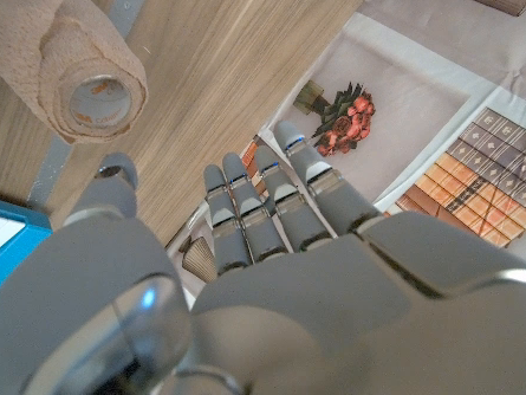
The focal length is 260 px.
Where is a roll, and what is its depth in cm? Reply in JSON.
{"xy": [33, 26], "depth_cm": 12.1}
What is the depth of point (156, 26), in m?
0.215
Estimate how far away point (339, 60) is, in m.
0.369
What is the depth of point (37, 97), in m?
0.127
